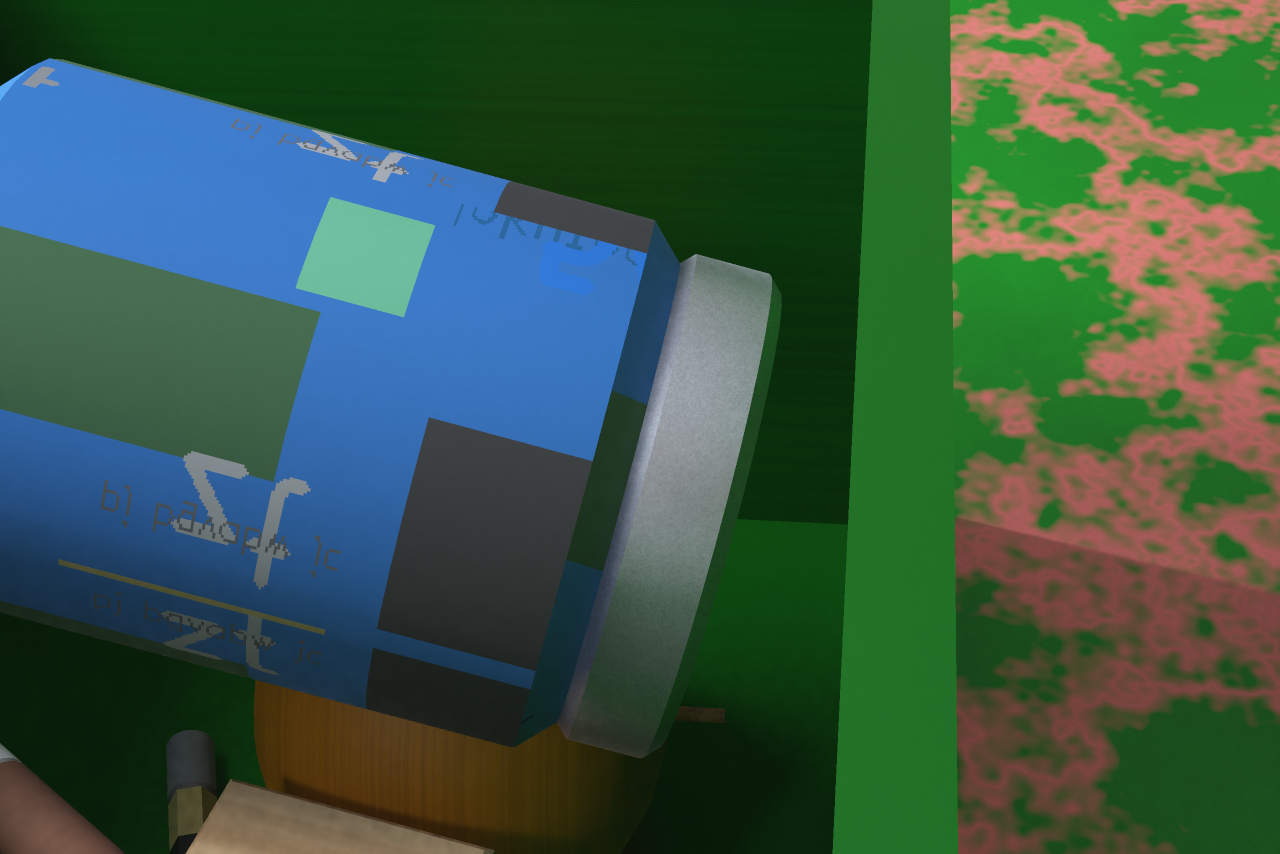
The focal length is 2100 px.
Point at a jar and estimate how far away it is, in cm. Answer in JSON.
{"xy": [362, 415], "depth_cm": 26.5}
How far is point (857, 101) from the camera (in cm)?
38.6
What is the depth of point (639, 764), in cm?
34.9
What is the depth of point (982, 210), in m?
0.549
